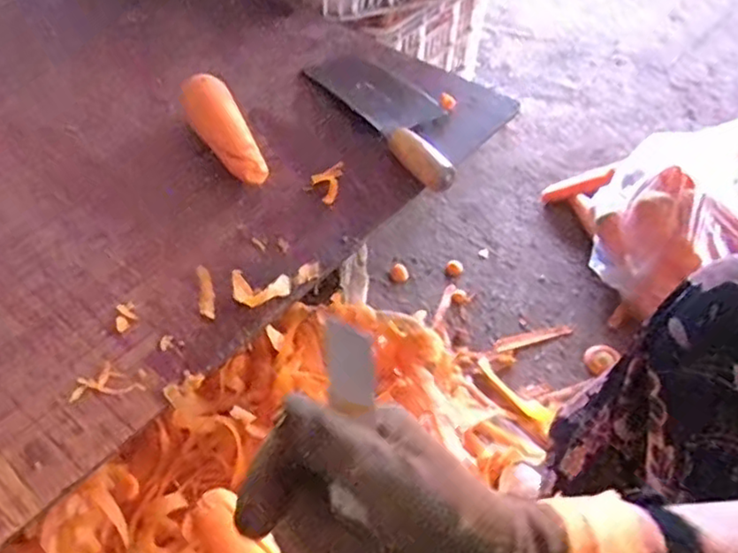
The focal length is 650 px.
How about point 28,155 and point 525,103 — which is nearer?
point 28,155

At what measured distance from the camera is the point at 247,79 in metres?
0.763

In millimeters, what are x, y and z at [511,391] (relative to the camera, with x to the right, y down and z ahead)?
(197, 160, 917)

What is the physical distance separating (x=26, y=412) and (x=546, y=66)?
1.236 metres

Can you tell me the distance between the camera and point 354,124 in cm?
70.0

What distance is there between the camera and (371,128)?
68.4 cm

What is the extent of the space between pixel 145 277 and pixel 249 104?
0.884 ft

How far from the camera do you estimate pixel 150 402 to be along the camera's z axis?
18.69 inches

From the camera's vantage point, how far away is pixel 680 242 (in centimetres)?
86.7

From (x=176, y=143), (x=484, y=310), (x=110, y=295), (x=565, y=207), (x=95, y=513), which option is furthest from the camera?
(x=565, y=207)

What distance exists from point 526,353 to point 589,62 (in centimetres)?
74.0

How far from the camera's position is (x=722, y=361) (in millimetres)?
461

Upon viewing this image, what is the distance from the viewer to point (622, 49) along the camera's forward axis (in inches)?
55.83

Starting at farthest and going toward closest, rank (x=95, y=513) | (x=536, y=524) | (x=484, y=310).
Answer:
(x=484, y=310), (x=95, y=513), (x=536, y=524)

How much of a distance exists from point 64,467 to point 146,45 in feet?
1.821

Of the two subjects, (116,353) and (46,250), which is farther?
(46,250)

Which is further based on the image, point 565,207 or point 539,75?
point 539,75

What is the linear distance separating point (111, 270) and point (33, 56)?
0.394 meters

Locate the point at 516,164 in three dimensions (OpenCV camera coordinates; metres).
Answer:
(0.266, -0.202, 1.196)

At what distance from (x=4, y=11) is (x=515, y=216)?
0.836 m

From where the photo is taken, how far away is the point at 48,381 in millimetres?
484

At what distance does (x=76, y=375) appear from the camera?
1.596 ft

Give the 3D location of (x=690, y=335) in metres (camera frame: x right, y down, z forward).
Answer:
(0.232, 0.042, 0.484)
